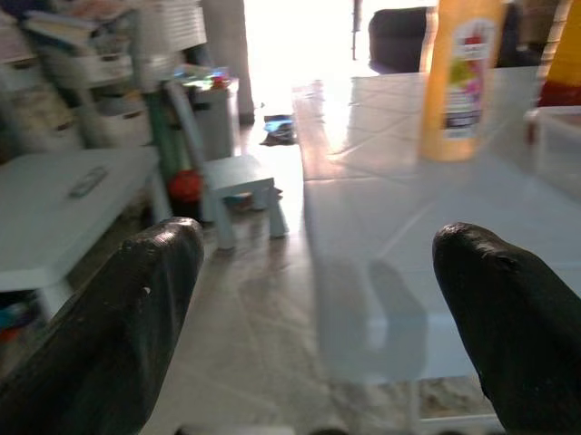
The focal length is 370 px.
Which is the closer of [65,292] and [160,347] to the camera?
[160,347]

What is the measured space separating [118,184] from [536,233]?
979 mm

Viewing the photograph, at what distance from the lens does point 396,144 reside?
0.390m

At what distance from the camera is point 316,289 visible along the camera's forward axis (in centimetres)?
19.7

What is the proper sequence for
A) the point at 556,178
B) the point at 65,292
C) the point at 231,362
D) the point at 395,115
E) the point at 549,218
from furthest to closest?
the point at 231,362 > the point at 65,292 > the point at 395,115 > the point at 556,178 > the point at 549,218

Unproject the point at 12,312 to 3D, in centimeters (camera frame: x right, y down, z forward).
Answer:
(-83.8, 28.0, 107.7)

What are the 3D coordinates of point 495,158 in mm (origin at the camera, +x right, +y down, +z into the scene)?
(196, -59, 349)

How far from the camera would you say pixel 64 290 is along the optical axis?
2.418 ft

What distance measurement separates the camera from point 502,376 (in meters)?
0.071

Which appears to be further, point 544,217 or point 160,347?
point 544,217

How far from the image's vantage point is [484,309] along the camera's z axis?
76mm

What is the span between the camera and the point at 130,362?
61mm

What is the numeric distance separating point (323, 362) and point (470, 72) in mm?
269

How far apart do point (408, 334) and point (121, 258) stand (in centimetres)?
15.1

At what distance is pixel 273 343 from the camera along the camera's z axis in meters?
1.006

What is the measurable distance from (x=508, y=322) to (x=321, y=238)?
0.168 m

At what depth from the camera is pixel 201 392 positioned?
35.24 inches

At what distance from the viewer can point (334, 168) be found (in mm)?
339

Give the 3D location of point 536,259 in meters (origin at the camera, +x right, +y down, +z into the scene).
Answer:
(0.050, 0.008, 0.073)

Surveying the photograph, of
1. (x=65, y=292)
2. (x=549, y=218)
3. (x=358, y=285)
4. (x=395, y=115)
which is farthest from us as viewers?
(x=65, y=292)

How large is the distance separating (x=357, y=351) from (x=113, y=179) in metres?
0.985

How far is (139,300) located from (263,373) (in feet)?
3.124

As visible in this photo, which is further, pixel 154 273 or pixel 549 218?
pixel 549 218
